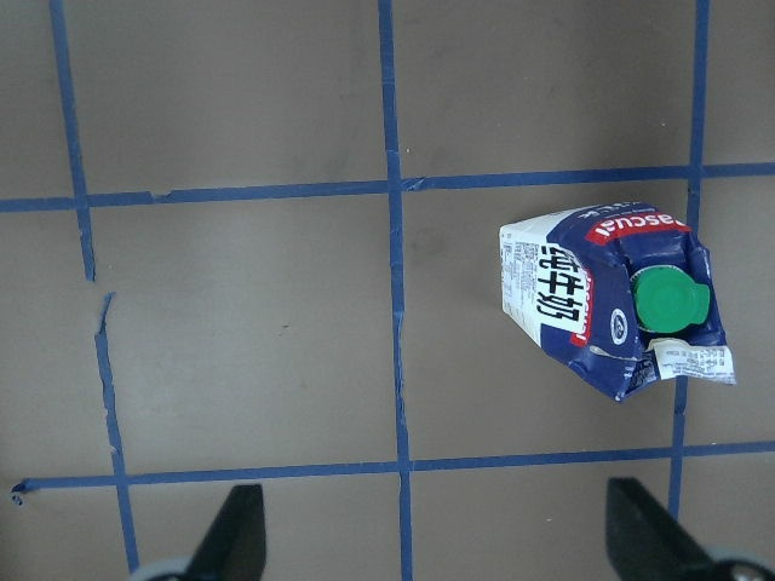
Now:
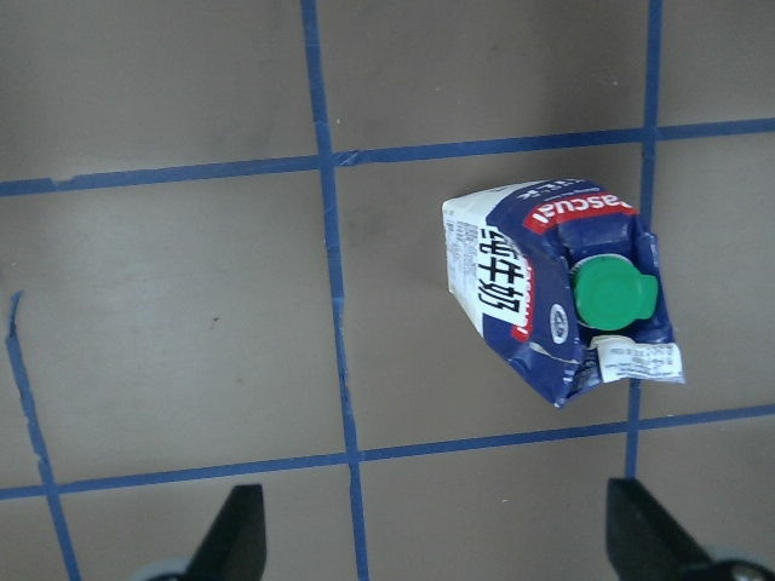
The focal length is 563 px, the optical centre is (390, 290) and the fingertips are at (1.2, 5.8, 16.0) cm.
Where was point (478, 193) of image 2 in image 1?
[535, 218]
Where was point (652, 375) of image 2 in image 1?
[705, 374]
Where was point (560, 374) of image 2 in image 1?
[620, 371]
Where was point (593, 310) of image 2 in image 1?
[651, 314]
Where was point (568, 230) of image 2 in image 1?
[628, 243]
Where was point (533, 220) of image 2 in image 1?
[595, 234]
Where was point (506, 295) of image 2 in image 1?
[565, 306]
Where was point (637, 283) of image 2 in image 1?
[692, 291]
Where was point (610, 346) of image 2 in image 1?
[666, 349]
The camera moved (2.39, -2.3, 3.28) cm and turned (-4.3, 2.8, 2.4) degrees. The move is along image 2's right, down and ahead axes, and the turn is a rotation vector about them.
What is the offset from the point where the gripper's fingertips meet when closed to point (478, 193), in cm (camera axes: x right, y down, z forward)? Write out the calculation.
In image 1: (535, 218)
Lens distortion: small
Corrected for the turn = (535, 218) rotated by (4.3, -2.8, -2.4) degrees = (504, 170)
Parallax in x = 504 − 478 = 26 px
Pixels from centre = 504 − 390 = 114 px
Depth = (focal length × move right − pixels from centre × move ahead) / parallax = (563 × 2.39 − 114 × 3.28) / 26 = (1345.57 − 373.92) / 26 = 971.65 / 26 = 37.4 cm
Right of the camera = (x − centre x) × depth / focal length = (478 − 390) × 37.4 / 563 = 5.8 cm
Down from the camera = (y − centre y) × depth / focal length = (193 − 290) × 37.4 / 563 = -6.4 cm
From the fingertips = (right, down, depth) − fingertips = (5.8, -6.4, 37.4) − (1.2, 5.8, 16.0) = (4.6, -12.2, 21.4) cm
Would closing now pinch that exact spot? no
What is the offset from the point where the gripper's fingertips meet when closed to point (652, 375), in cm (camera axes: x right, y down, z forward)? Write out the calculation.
In image 1: (705, 374)
Lens distortion: small
Corrected for the turn = (705, 374) rotated by (4.3, -2.8, -2.4) degrees = (670, 317)
Parallax in y = 317 − 375 = -58 px
Pixels from centre = 317 − 290 = 27 px
Depth = (focal length × move down − pixels from centre × move ahead) / parallax = (563 × (-2.3) − 27 × 3.28) / (-58) = (-1294.9 − 88.56) / (-58) = -1383.46 / (-58) = 23.9 cm
Right of the camera = (x − centre x) × depth / focal length = (652 − 390) × 23.9 / 563 = 11.1 cm
Down from the camera = (y − centre y) × depth / focal length = (375 − 290) × 23.9 / 563 = 3.6 cm
From the fingertips = (right, down, depth) − fingertips = (11.1, 3.6, 23.9) − (1.2, 5.8, 16.0) = (9.9, -2.2, 7.9) cm
Would closing now pinch that exact spot? no
